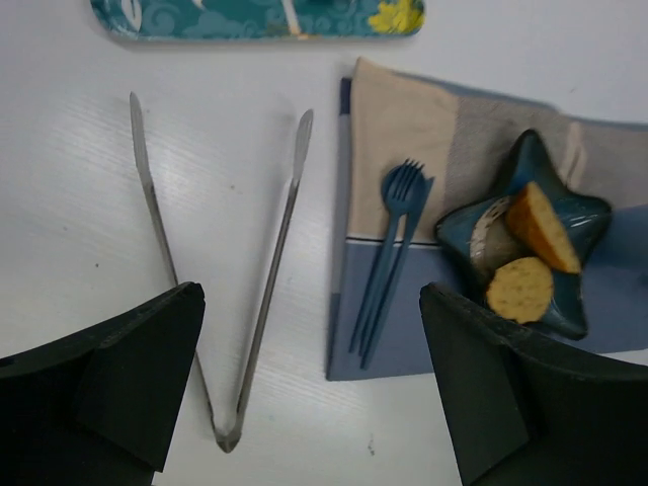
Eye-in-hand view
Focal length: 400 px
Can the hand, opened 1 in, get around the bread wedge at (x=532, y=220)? no
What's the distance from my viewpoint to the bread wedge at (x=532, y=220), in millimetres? 358 mm
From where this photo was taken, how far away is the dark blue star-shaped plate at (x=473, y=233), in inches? 15.1 in
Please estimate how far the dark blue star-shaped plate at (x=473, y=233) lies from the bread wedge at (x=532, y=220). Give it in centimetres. 5.2 cm
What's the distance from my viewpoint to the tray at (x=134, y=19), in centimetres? 28.1 cm
